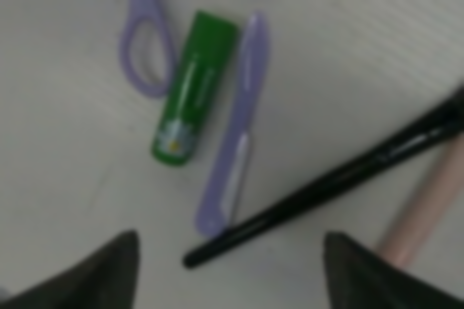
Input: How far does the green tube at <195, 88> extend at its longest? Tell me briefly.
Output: Probably 7 cm.
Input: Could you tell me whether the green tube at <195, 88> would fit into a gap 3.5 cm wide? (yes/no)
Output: Yes
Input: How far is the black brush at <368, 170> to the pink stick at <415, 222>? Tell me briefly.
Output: About 3 cm.
